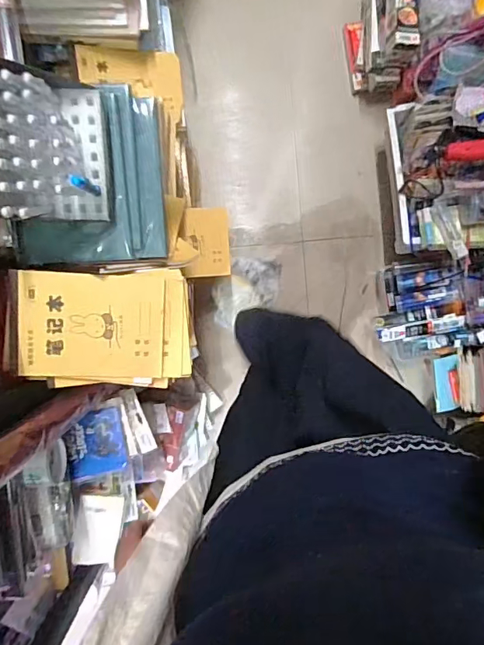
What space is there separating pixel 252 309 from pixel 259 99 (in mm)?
498

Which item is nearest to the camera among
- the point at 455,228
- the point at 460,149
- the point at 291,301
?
the point at 460,149

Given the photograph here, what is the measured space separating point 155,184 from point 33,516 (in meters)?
0.48

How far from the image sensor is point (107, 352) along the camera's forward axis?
23.91 inches

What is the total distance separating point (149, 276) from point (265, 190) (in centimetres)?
61.2

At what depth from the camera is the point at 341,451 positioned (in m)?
0.40

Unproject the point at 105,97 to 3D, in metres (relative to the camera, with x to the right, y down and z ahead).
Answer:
(-0.175, -0.288, 0.623)

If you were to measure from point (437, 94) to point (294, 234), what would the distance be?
0.41 meters

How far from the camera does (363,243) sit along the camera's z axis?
44.87 inches

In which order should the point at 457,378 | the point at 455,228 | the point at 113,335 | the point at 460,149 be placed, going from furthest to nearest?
the point at 457,378, the point at 455,228, the point at 460,149, the point at 113,335

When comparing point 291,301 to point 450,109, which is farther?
point 291,301

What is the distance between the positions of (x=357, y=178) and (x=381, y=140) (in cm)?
9.8

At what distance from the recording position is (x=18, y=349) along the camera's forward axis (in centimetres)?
60.5

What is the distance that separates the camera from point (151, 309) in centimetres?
61.3

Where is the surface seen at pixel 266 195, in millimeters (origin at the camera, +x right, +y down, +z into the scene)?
(58, -303, 1137)

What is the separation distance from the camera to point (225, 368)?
3.869 feet

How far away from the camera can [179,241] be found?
732 mm

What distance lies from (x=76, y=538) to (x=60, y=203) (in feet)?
1.77

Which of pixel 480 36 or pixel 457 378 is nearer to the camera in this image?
pixel 480 36

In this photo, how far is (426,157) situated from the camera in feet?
2.92

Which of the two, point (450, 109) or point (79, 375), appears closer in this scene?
point (79, 375)

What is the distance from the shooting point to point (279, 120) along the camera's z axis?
3.669 ft

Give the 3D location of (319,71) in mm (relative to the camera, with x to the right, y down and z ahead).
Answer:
(180, -580, 1103)
